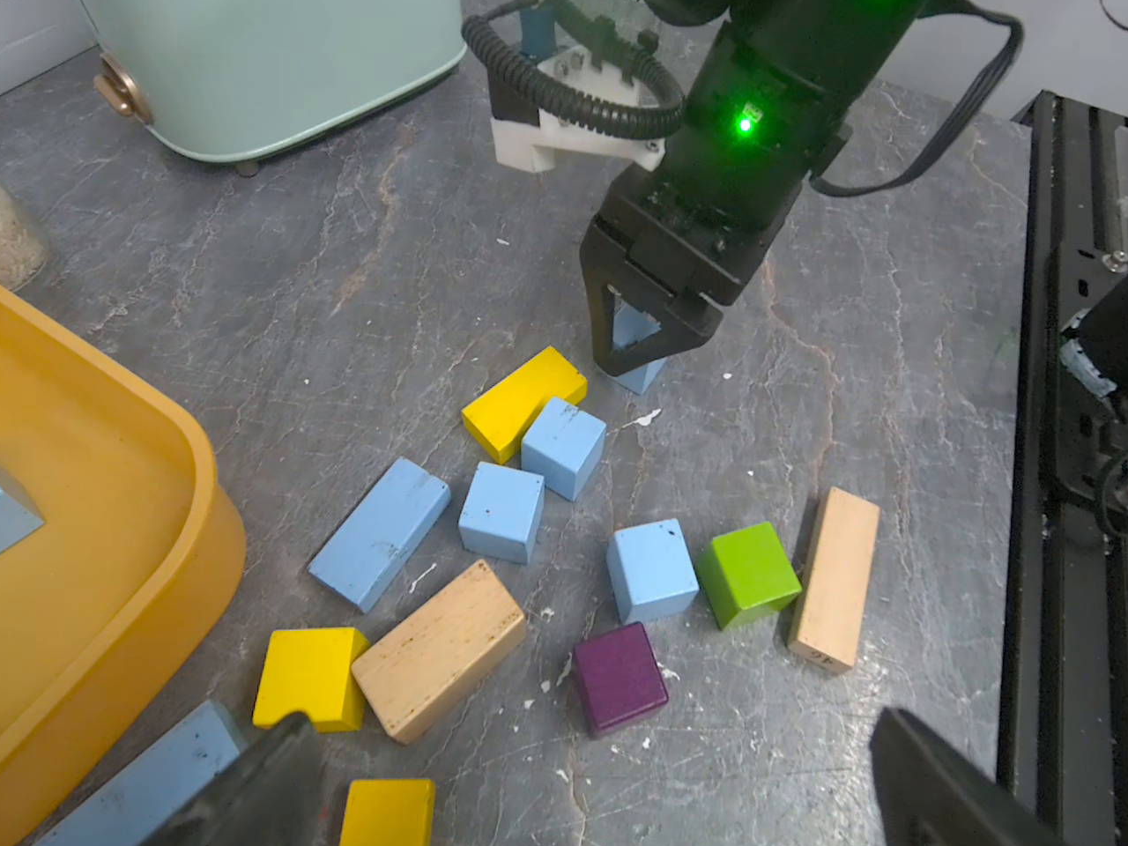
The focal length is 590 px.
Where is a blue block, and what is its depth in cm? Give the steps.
Pixel: (356, 566)
Edge pixels: (354, 510), (411, 553)
Apparent size = √((411 - 354)² + (553 - 510)²) = 71 px
Real size ≈ 3.2 cm
Depth = focal length · real size / apparent size = 590 · 3.2 / 71 = 26.6 cm
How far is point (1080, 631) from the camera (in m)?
0.27
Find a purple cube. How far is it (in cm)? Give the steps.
Pixel: (620, 683)
Edge pixels: (578, 693), (657, 664)
Apparent size = √((657 - 578)² + (693 - 664)²) = 84 px
Real size ≈ 3.1 cm
Depth = focal length · real size / apparent size = 590 · 3.1 / 84 = 21.8 cm
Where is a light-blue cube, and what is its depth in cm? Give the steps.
Pixel: (649, 566)
Edge pixels: (611, 581), (691, 562)
Apparent size = √((691 - 611)² + (581 - 562)²) = 82 px
Real size ≈ 3.4 cm
Depth = focal length · real size / apparent size = 590 · 3.4 / 82 = 24.5 cm
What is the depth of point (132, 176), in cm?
38.9
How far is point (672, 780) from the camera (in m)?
0.23
